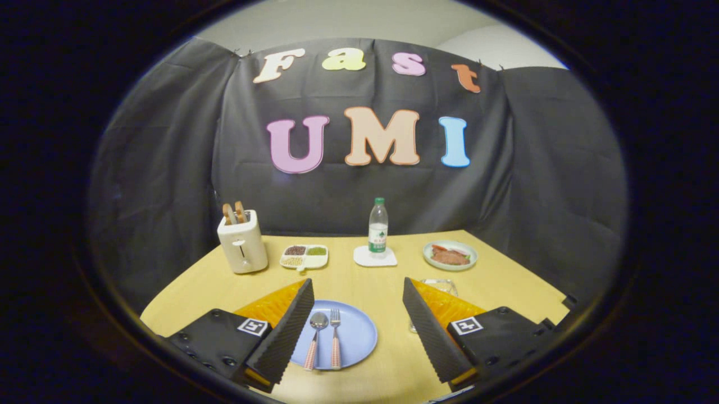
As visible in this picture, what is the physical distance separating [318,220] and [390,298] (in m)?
0.569

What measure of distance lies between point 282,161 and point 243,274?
584 millimetres

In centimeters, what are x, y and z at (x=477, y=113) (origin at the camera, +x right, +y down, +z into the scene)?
(64.4, -62.3, 75.4)

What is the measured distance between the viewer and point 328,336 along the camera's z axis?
0.268 meters

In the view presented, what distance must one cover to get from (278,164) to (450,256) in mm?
834

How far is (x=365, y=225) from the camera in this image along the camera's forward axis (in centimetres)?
87.9

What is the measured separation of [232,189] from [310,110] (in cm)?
60.0

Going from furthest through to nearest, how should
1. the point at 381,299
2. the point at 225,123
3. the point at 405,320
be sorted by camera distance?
the point at 225,123 → the point at 381,299 → the point at 405,320

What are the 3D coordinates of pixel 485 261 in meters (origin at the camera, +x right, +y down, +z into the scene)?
(0.425, 0.207, 0.518)

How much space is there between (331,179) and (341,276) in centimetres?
50.1

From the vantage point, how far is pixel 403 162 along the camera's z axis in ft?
2.667

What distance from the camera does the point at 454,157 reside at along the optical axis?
0.815m

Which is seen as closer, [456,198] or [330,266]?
[330,266]

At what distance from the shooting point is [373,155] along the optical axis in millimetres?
797

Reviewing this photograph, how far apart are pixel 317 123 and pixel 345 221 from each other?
548 millimetres

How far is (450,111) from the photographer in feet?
2.477

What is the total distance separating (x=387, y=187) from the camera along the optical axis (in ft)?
2.751

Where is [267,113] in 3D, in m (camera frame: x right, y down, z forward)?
(-0.471, -0.542, 0.698)

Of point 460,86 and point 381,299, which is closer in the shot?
point 381,299

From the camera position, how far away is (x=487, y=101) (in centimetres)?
72.3

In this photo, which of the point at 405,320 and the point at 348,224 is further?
the point at 348,224

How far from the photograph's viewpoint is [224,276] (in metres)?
0.418

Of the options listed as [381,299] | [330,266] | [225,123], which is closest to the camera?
[381,299]
